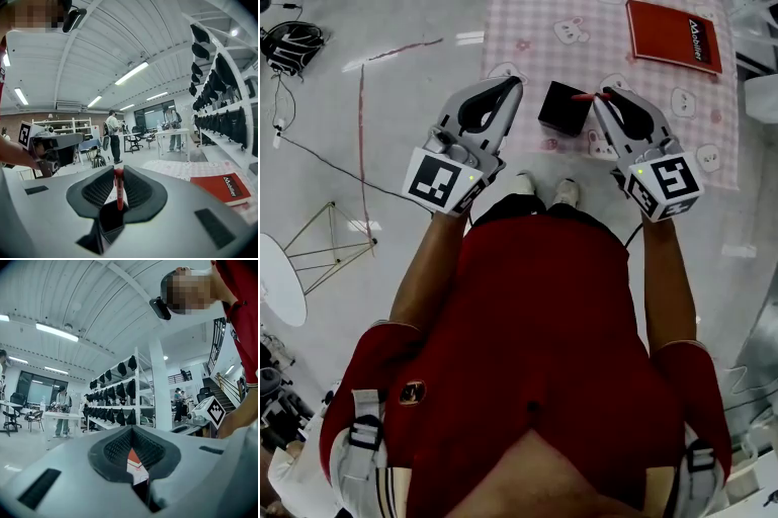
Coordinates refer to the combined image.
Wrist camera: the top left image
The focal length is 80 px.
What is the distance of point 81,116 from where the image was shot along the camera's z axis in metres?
4.22

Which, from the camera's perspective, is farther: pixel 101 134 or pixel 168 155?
pixel 101 134

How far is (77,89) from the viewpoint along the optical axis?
8.322ft

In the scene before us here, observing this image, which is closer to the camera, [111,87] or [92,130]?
[111,87]

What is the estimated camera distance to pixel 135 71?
1894 millimetres

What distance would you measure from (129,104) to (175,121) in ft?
10.57

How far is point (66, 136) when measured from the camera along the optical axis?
14.1 centimetres

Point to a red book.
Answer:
[223,187]

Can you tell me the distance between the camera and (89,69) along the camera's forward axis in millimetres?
1766

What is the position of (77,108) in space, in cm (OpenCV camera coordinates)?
(-287.6, -117.5, 365.3)

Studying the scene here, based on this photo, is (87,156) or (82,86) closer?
(82,86)

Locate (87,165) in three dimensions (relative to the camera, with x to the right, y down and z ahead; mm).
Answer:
(-1391, 1266, 2214)

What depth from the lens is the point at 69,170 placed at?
1.81 meters

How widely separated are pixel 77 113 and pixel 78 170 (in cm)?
359.1

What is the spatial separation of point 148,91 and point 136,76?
5.092ft

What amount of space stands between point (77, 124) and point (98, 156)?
2.93 m

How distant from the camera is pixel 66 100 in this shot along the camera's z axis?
9.827ft

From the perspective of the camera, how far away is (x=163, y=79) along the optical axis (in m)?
3.05

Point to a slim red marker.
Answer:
(119,189)
